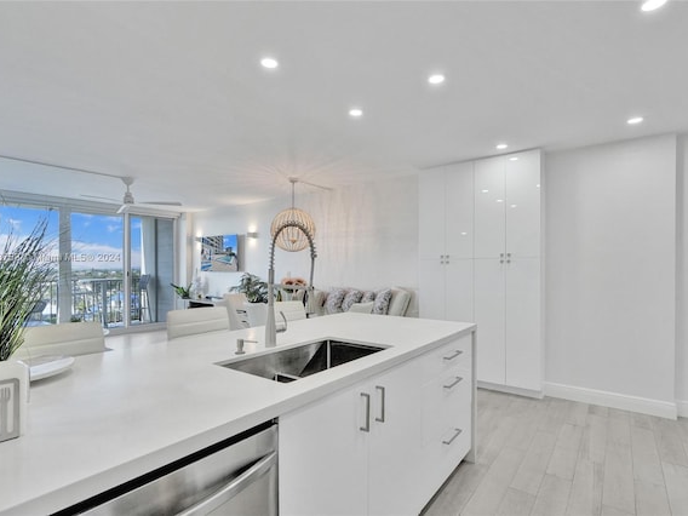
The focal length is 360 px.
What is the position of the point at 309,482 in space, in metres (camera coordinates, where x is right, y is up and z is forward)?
(-0.10, -0.68, 1.11)

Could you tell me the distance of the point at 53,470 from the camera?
0.68m

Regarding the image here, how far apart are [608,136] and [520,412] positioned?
8.47ft

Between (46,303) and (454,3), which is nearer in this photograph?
(46,303)

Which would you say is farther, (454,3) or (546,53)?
(546,53)

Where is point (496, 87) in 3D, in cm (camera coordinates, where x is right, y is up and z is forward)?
(99, 111, 235)

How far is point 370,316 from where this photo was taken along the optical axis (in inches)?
106

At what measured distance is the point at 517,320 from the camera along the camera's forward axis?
360cm

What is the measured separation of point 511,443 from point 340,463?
6.39ft

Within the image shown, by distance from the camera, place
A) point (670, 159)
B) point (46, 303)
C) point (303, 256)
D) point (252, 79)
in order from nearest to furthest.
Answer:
point (46, 303), point (252, 79), point (670, 159), point (303, 256)

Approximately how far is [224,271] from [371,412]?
6.54 metres

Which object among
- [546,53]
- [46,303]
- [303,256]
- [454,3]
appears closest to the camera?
[46,303]

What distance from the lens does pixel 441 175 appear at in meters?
4.15

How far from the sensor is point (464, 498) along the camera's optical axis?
198cm

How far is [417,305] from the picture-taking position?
477 centimetres

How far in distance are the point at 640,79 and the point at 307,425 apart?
109 inches

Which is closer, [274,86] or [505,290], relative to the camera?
[274,86]

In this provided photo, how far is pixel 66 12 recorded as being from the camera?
1.72m

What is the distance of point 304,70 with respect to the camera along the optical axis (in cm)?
220

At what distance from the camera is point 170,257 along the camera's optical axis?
810 cm

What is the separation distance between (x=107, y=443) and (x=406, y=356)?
114 cm

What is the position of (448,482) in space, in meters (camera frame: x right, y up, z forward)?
(0.62, -1.32, 2.13)

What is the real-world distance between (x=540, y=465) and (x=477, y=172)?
275 cm
